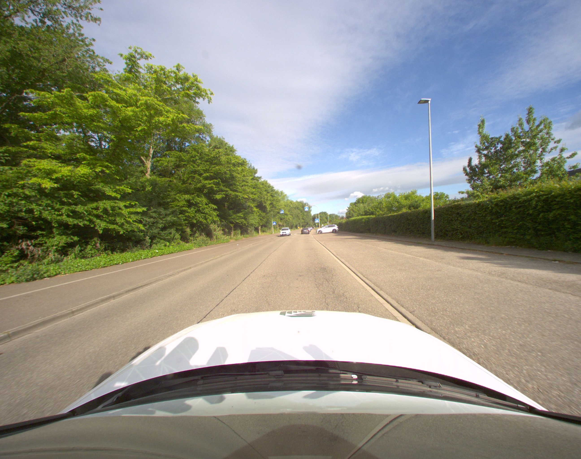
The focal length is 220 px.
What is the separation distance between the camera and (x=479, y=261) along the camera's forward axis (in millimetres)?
6784

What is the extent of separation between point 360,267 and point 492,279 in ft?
11.0

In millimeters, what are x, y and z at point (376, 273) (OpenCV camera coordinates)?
(2397, 1323, 6403)

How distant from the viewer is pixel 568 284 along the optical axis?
4159mm

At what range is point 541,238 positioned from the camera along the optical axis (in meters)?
7.84

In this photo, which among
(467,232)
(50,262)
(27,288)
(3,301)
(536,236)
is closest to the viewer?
(3,301)

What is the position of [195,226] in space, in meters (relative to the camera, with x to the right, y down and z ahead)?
(-10.30, -0.15, 22.55)

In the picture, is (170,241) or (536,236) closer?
(536,236)

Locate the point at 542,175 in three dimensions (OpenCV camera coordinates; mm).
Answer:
(11850, -2503, 10393)

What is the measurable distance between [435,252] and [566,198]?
4.13 meters

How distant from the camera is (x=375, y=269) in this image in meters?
6.95

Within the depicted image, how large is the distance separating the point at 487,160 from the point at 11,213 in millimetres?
21098

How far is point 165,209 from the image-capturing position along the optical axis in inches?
699

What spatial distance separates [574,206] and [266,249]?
45.4ft

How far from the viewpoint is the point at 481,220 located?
10411 millimetres

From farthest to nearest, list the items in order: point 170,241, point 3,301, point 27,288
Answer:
point 170,241
point 27,288
point 3,301

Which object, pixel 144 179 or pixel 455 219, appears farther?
pixel 144 179

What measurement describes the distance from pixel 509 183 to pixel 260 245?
55.3 ft

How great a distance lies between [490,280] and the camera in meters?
4.80

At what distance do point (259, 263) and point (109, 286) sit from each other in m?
4.92

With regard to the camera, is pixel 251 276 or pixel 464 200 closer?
pixel 251 276

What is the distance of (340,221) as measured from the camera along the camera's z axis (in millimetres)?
51279

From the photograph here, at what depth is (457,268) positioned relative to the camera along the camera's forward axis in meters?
6.16
